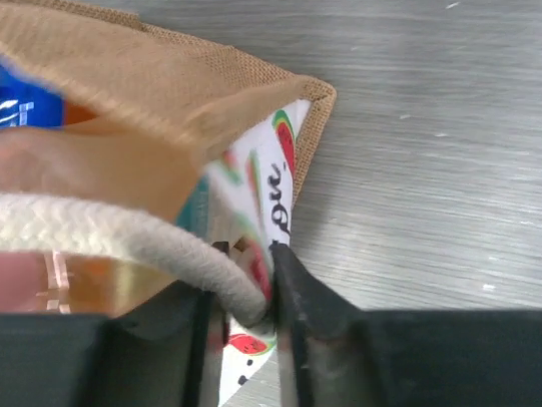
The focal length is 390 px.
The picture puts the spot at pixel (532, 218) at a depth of 21.1 cm.
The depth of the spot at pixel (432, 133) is 21.5 cm.
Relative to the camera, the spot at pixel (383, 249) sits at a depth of 23.8 cm.
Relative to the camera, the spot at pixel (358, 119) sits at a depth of 22.5 cm.
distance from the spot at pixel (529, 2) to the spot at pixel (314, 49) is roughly 10.4 cm
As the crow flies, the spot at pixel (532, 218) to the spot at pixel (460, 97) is 7.4 cm.
